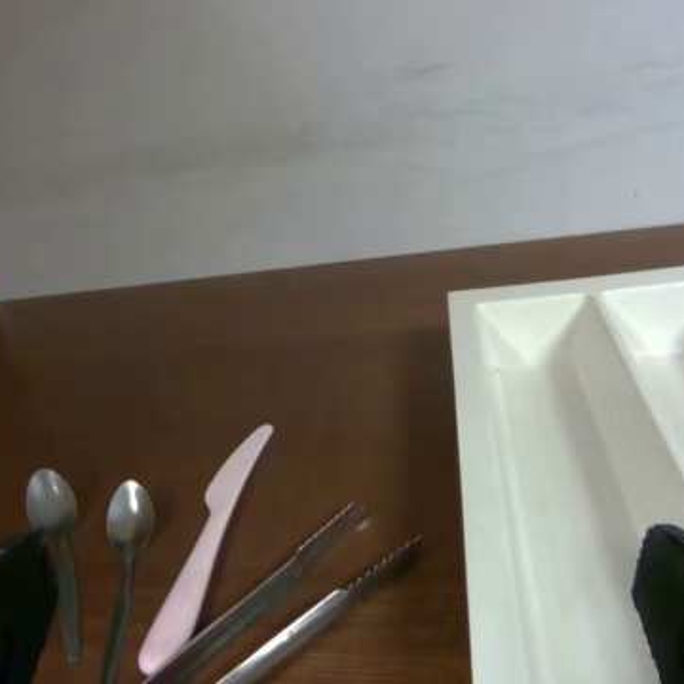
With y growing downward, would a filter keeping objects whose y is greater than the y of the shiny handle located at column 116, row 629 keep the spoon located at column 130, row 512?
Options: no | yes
no
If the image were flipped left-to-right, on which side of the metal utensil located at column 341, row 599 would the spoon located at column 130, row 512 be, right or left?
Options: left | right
right
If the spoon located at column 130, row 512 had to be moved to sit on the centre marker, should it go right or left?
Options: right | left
right
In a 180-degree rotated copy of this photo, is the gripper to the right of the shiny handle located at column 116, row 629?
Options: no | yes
no
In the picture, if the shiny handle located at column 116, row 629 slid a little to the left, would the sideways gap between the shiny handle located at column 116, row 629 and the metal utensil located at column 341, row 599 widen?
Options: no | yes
yes
